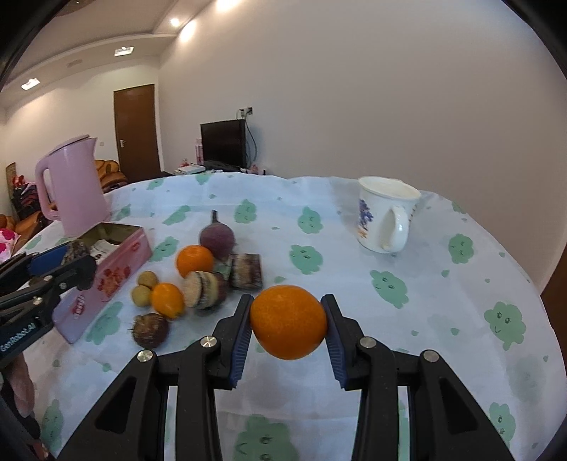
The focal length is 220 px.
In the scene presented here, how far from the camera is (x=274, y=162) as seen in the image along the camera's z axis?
167.1 centimetres

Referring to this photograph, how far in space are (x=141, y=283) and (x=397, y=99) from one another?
130.6cm

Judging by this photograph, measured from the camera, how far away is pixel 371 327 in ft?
0.635

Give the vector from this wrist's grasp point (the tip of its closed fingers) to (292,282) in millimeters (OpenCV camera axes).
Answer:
(6, 7, 122)

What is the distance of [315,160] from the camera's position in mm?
1409

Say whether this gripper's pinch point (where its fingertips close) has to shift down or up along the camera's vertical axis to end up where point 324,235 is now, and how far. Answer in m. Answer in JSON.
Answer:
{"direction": "up", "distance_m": 0.051}

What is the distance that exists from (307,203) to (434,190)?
0.958m

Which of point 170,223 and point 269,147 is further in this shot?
point 269,147

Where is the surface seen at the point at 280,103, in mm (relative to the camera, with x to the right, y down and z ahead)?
(-46, -1060, 1390)

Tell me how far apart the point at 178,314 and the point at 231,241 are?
0.121 metres

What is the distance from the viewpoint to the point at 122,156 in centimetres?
301.4

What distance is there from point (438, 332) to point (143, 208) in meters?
0.578

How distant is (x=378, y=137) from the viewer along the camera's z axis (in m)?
1.051

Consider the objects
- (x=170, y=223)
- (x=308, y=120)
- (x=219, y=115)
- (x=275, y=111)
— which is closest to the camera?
(x=170, y=223)

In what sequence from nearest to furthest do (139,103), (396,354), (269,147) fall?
(396,354) < (269,147) < (139,103)

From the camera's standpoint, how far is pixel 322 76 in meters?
1.085

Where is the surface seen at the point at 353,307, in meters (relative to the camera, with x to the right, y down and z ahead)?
(0.072, 0.067, 0.219)

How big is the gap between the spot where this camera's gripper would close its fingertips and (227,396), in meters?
0.094

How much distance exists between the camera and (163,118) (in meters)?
2.999

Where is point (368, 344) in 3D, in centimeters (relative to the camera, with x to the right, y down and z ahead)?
(3.2, 3.9, 7.5)

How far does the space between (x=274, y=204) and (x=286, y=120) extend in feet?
4.356

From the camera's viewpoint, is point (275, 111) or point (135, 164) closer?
point (275, 111)

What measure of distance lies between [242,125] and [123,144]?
3.169m

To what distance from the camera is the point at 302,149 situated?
4.744 feet

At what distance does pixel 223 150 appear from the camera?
73.07 inches

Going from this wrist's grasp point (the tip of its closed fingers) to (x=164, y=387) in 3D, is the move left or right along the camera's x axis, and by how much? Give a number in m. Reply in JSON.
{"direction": "left", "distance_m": 0.049}
